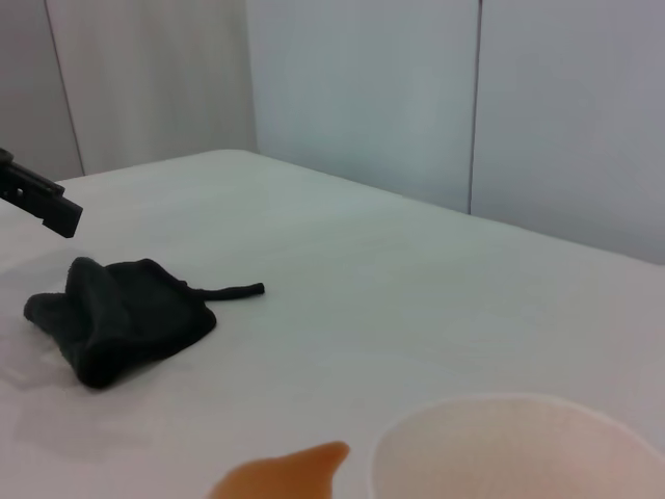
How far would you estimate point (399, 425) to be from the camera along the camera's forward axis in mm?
294

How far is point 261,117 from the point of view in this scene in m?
0.849

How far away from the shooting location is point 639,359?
1.132 ft

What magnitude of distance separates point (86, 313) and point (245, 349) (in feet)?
0.325

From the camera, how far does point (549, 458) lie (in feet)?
0.878

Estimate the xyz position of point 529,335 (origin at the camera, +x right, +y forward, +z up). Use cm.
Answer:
(11.1, 37.0, -4.9)

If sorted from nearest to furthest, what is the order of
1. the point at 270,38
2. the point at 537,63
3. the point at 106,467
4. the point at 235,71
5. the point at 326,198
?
the point at 106,467
the point at 537,63
the point at 326,198
the point at 270,38
the point at 235,71

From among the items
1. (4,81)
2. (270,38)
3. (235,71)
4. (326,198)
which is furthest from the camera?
(4,81)

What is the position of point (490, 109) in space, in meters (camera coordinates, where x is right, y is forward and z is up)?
(0.134, 0.558, 0.125)

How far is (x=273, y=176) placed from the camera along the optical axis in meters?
0.711

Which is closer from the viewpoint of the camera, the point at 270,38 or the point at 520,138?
the point at 520,138

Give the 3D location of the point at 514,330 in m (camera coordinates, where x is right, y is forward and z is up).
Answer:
(0.105, 0.376, -0.047)

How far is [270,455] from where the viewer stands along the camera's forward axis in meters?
0.278

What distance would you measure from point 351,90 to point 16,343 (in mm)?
444

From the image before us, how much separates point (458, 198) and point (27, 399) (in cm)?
41.9

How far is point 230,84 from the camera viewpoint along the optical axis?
3.579 feet

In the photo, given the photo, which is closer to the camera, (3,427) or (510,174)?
(3,427)

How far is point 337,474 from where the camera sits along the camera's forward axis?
0.266m

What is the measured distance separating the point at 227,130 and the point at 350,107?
494 millimetres

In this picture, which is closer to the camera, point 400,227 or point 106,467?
point 106,467

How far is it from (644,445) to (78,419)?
10.23 inches

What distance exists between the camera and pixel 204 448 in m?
0.284

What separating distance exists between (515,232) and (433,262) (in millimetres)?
97
